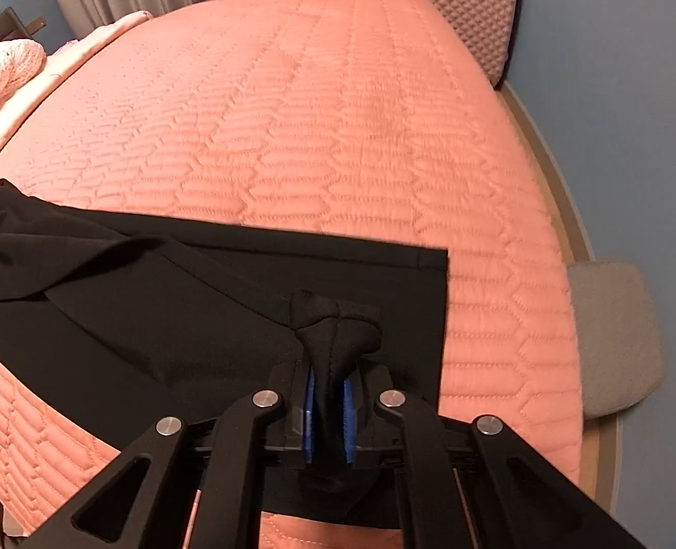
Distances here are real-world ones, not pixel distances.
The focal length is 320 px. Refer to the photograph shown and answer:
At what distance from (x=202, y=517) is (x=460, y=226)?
0.229m

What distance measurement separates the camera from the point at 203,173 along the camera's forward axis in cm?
26.9

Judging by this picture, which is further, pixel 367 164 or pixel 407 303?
pixel 367 164

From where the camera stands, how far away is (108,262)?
0.210 m

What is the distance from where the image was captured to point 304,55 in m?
0.388

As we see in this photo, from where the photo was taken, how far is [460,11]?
2.766 feet

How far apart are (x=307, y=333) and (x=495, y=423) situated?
0.237 feet

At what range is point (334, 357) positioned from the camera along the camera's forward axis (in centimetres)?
10.2

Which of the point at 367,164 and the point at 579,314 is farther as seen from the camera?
the point at 579,314

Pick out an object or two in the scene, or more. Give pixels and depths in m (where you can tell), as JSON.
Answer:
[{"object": "pants", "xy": [165, 311], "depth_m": 0.187}, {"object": "grey stool", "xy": [618, 338]}]

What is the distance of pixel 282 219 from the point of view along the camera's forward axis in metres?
0.231

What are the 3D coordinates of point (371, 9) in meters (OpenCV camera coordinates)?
(0.074, -0.565, 0.506)

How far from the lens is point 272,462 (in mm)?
66

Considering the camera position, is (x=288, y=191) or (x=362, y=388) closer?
(x=362, y=388)

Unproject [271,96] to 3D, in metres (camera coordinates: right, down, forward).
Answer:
(-0.078, -0.208, 0.329)

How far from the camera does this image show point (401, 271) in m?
0.207

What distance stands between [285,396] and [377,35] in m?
0.550

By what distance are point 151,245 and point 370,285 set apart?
0.168 meters
